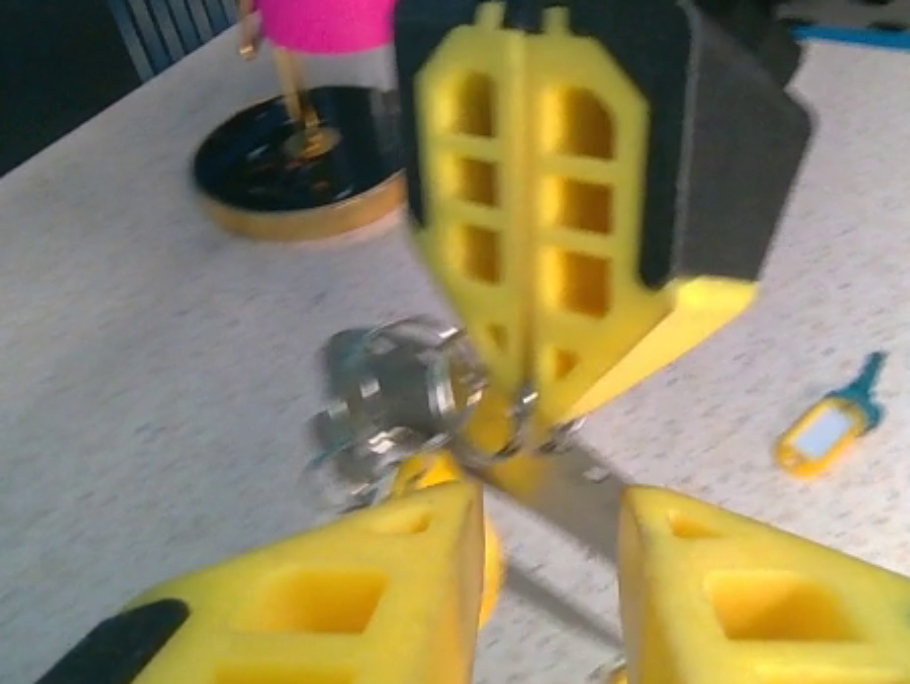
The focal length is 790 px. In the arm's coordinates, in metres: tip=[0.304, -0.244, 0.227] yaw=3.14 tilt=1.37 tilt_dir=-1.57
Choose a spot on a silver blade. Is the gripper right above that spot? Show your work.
Silver blade: at (571, 500)
Going straight down, the gripper lands: below the image
Error right in the image ≈ 0.002 m
Error up in the image ≈ 0.027 m
Image right, in the arm's axes = (cos(yaw), sin(yaw)) = (cos(3.14), sin(3.14)) = (-1.000, 0.002)
Image up, in the arm's axes = (-sin(yaw), cos(yaw)) = (-0.002, -1.000)
Move = error right × image right + error up × image up = 0.002 × (-1.000, 0.002) + 0.027 × (-0.002, -1.000) = (-0.002, -0.027) m
Target = tip + move = (0.304, -0.244) + (-0.002, -0.027) = (0.302, -0.271) m
Distance to move = √((-0.002)² + (-0.027)²) = 0.027 m
Lined up (within 0.02 m)? 0.027 ≥ 0.02, so no
